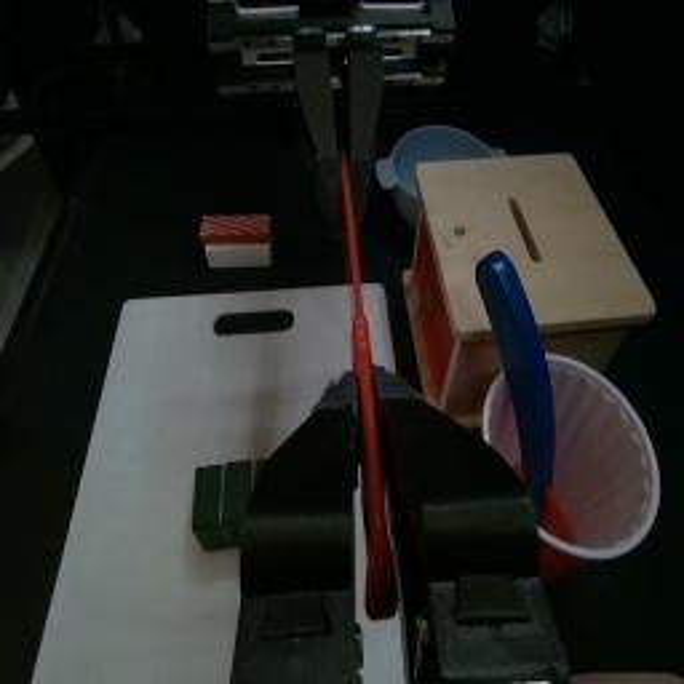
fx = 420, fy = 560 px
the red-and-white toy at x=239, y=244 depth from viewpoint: 44.7 cm.
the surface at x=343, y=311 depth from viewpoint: 43.4 cm.
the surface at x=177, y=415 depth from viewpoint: 37.0 cm.
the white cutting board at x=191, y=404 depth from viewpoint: 37.6 cm.
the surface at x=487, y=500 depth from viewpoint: 7.3 cm.
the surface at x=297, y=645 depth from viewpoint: 6.7 cm.
